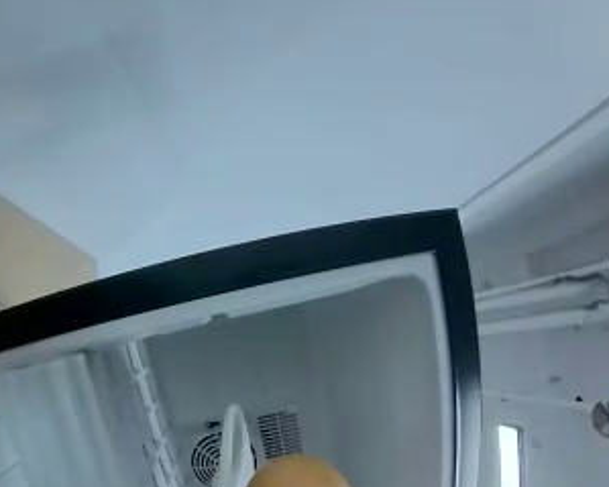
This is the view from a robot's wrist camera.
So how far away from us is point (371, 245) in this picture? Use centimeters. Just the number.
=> 16.0
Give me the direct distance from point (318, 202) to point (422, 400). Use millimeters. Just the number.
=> 791
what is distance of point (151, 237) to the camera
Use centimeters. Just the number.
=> 76.8
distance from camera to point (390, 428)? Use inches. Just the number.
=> 7.8
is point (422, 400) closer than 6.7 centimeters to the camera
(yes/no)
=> no
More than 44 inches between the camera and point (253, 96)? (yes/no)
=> no
